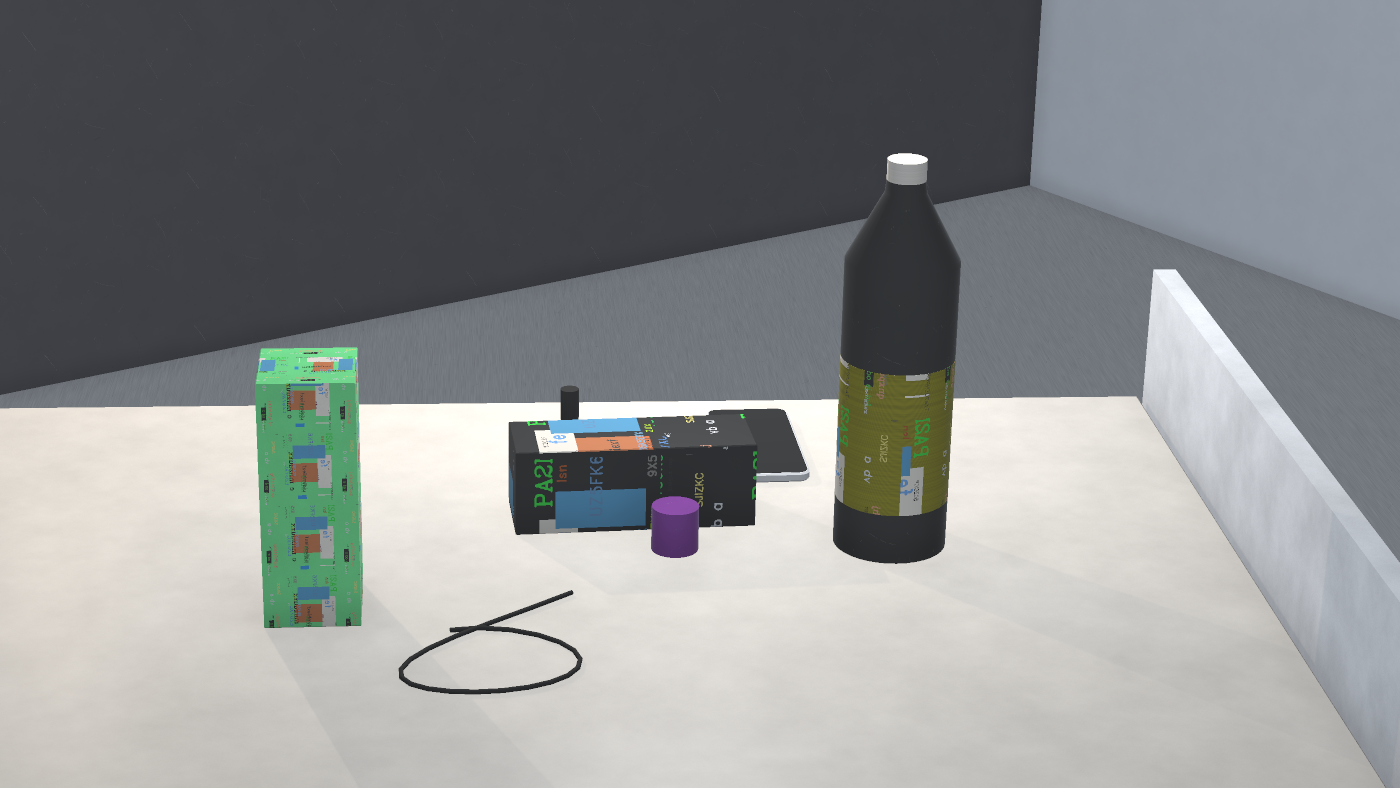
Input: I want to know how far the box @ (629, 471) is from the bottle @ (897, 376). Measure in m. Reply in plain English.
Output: Going straight from the box @ (629, 471) to the bottle @ (897, 376) covers 0.23 m.
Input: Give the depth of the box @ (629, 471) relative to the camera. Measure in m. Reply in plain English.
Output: The depth of the box @ (629, 471) is 2.17 m.
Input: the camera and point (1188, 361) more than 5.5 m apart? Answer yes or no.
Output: No.
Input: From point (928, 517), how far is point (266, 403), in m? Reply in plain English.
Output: The real-world distance between point (928, 517) and point (266, 403) is approximately 0.52 m.
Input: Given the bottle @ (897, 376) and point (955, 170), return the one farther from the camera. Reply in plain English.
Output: Between the bottle @ (897, 376) and point (955, 170), the greater distance from the camera belongs to point (955, 170).
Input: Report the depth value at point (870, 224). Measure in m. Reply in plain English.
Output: Looking through the camera, point (870, 224) is about 2.07 m away.
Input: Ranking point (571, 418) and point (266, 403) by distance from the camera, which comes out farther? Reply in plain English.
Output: Between point (571, 418) and point (266, 403), the one lying at greater depth is point (571, 418).
